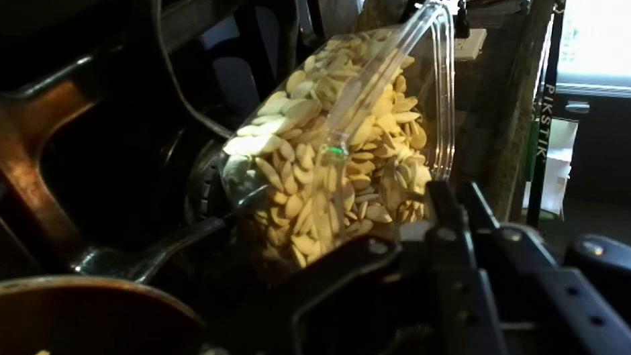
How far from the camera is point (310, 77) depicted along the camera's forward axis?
26.7cm

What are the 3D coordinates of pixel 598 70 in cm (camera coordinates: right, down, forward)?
(161.1, -60.9, 266.7)

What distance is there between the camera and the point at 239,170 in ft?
0.739

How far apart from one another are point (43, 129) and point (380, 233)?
0.189 meters

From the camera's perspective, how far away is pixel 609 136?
2.808m

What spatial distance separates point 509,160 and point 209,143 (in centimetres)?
34.5

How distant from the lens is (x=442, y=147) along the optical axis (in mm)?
350

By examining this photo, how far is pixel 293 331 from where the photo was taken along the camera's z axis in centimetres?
9.4

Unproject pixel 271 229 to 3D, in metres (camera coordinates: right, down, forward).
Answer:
(-0.020, 0.024, 0.235)

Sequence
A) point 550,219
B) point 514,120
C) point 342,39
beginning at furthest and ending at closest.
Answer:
point 550,219 > point 514,120 > point 342,39

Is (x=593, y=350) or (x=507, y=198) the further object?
(x=507, y=198)

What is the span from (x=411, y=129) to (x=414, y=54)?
0.165 ft

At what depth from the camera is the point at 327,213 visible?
25.0 centimetres

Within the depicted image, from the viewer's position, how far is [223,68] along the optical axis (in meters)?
0.349

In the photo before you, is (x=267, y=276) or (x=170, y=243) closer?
(x=170, y=243)

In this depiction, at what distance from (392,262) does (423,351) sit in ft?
0.107

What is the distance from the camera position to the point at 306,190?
9.14 inches

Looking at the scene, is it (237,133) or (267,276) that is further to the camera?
(267,276)

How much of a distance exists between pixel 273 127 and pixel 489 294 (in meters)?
0.155

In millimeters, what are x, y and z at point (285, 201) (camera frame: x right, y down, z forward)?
(-13, 11, 227)

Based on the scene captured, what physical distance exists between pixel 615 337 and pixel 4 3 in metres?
0.263

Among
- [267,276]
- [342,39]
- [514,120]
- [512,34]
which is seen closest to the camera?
[267,276]

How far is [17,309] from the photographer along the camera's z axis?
5.22 inches
